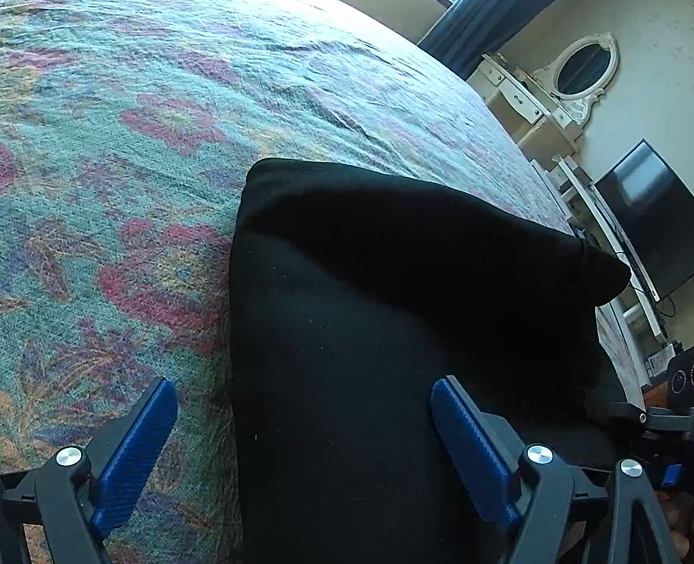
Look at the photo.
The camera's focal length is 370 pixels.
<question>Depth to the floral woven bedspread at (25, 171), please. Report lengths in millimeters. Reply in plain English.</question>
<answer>Roughly 135 millimetres from the viewpoint.</answer>
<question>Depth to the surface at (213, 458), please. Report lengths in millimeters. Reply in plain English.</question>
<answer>Roughly 128 millimetres from the viewpoint.</answer>
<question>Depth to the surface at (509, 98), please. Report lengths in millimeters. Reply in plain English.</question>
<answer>Roughly 2288 millimetres from the viewpoint.</answer>
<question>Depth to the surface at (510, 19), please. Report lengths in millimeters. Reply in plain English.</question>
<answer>Roughly 2305 millimetres from the viewpoint.</answer>
